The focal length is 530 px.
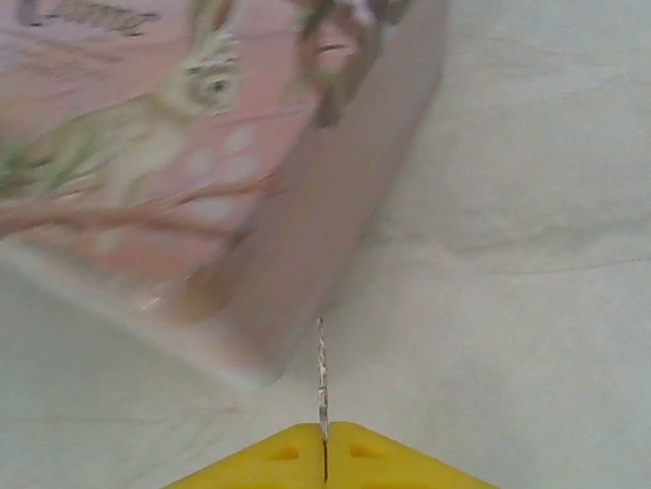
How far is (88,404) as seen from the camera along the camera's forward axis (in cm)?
25.0

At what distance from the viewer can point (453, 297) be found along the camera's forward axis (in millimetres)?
221

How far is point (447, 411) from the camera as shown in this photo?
8.28 inches

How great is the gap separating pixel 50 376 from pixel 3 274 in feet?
0.22

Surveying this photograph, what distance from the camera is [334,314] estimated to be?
9.13 inches

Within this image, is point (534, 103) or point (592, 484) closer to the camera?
point (592, 484)

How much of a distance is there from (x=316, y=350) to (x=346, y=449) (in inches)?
5.92

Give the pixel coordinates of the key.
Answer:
(323, 380)

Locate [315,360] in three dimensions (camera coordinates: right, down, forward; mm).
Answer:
(-4, 50, 229)

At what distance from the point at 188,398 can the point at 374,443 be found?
176mm

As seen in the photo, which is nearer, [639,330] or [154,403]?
[639,330]

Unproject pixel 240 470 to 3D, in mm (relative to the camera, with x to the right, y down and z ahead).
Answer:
(-12, 32, 73)

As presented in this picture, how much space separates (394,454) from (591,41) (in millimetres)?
225

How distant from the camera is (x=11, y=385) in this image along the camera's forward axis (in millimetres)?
264

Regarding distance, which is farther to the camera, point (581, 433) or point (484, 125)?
point (484, 125)

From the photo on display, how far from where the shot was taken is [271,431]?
0.23 m

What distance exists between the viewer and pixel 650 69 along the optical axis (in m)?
0.23

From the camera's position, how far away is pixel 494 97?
0.24m
